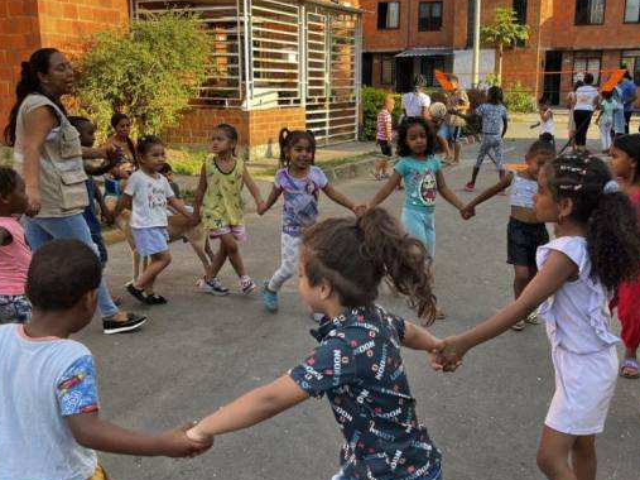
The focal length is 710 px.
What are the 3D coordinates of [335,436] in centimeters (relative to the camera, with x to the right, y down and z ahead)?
(8, 99, 358)

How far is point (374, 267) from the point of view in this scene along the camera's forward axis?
6.91 ft

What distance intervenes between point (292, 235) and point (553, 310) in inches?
119

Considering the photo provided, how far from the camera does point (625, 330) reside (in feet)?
14.2

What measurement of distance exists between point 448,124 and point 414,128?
1105 cm

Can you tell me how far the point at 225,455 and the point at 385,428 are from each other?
157 centimetres

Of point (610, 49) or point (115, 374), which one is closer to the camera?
point (115, 374)

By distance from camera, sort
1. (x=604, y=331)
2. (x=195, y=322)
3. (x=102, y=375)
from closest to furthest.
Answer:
1. (x=604, y=331)
2. (x=102, y=375)
3. (x=195, y=322)

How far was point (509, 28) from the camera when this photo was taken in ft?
128

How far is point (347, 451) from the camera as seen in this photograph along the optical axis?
7.00 feet

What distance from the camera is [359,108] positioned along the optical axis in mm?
18929

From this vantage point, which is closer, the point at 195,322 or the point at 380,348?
the point at 380,348

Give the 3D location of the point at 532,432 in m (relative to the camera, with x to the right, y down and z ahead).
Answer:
(1.09, 0.99, 3.62)

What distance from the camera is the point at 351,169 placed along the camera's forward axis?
1337 centimetres

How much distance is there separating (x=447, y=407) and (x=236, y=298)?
2.45 metres

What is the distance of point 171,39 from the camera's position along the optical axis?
39.2ft

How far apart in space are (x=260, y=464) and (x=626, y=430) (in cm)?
189

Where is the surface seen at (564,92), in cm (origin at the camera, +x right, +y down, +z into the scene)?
(1417, -851, 4078)

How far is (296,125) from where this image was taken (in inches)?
599

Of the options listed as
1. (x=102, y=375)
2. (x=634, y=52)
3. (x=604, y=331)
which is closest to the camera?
(x=604, y=331)

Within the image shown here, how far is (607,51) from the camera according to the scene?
39935 millimetres

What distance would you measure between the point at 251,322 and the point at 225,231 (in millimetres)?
909
